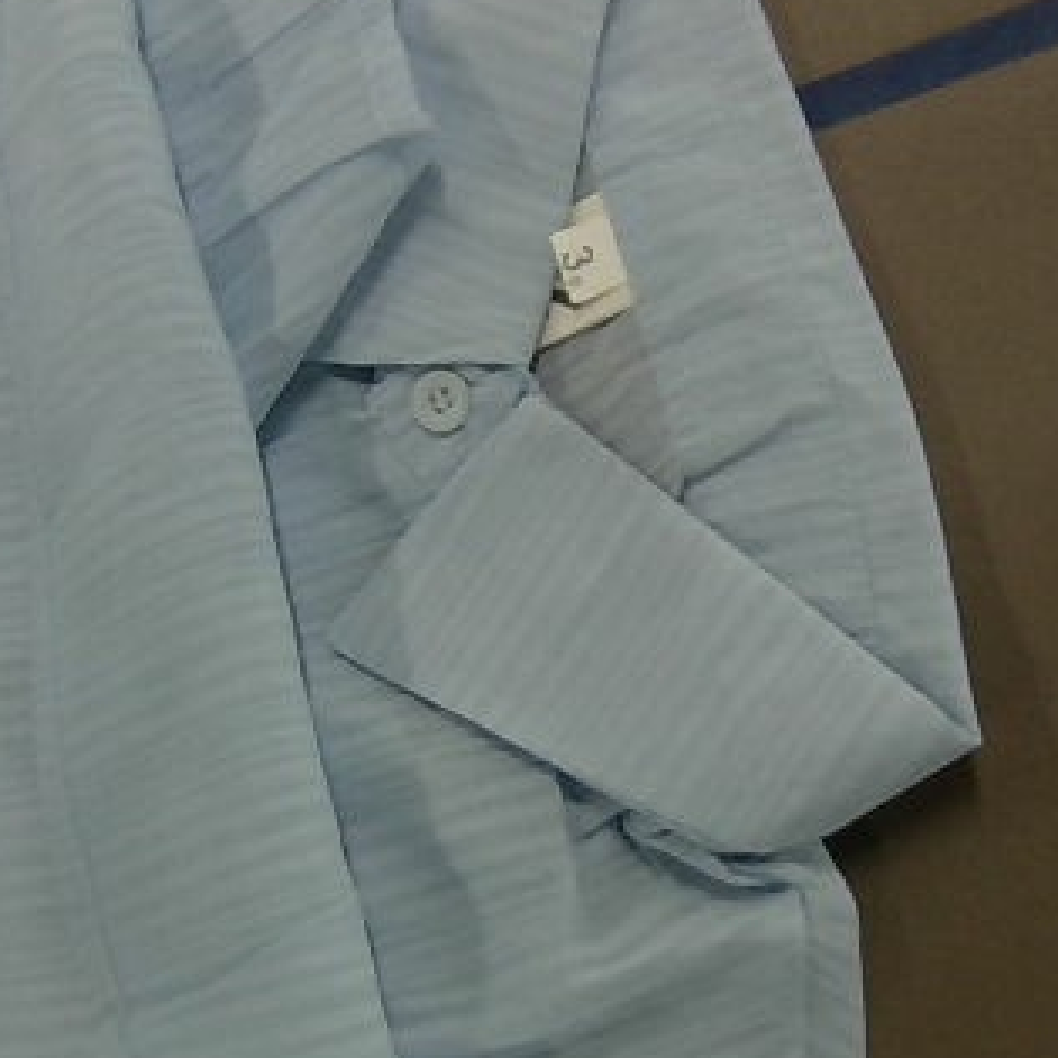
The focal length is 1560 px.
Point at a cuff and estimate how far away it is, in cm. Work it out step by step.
Location: (550, 601)
Endpoints: (425, 513), (833, 827)
Span in pixels = √((833 - 425)² + (827 - 513)²) = 515 px
Physical span ≈ 9.8 cm
Distance = focal length · physical span / span in pixels = 1560 · 9.8 / 515 = 29.7 cm
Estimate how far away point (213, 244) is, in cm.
33.2
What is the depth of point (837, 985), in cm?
27.0
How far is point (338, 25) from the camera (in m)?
0.328
